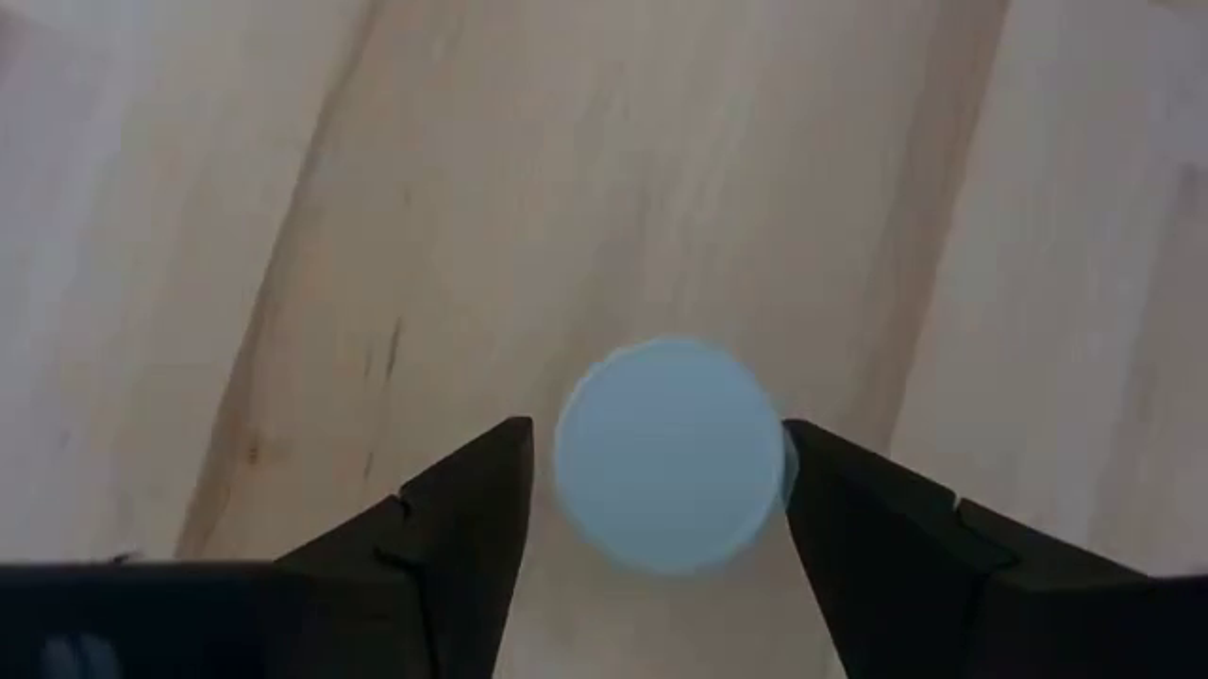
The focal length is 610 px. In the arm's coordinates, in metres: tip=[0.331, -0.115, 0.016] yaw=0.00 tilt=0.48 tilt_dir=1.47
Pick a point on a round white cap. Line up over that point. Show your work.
Round white cap: at (672, 453)
Where the gripper would land: (664, 452)
Gap right in the image ≈ -0.004 m
Gap up in the image ≈ 0.001 m
Image right, in the arm's axes = (cos(yaw), sin(yaw)) = (cos(0.00), sin(0.00)) = (1.000, 0.000)
Image up, in the arm's axes = (-sin(yaw), cos(yaw)) = (0.000, 1.000)
Move = gap right × image right + gap up × image up = -0.004 × (1.000, 0.000) + 0.001 × (0.000, 1.000) = (-0.004, 0.001) m
Target = tip + move = (0.331, -0.115) + (-0.004, 0.001) = (0.327, -0.114) m
Distance to move = √((-0.004)² + 0.001²) = 0.004 m
Already lined up (within 0.02 m)? 0.004 < 0.02, so yes
